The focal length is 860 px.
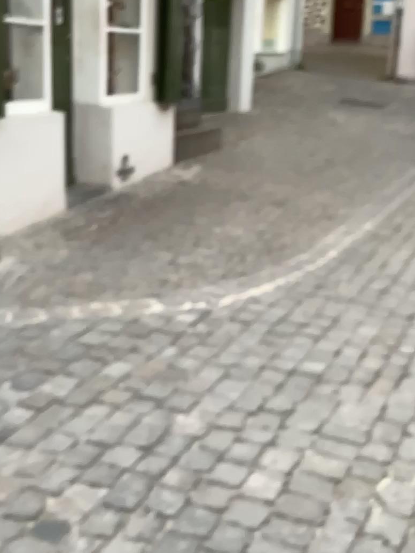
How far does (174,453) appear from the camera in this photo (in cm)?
295

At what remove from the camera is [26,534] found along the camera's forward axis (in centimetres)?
249

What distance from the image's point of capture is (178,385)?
347 cm

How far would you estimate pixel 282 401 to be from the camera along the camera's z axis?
3.38 meters

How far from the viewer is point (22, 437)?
9.92 feet

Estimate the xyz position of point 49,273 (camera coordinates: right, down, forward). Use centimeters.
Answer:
(-86, -1, 475)

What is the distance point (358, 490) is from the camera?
2.78 m

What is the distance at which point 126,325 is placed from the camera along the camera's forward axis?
4063 millimetres

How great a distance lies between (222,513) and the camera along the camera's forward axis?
2.61m

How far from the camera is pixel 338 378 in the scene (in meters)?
3.63
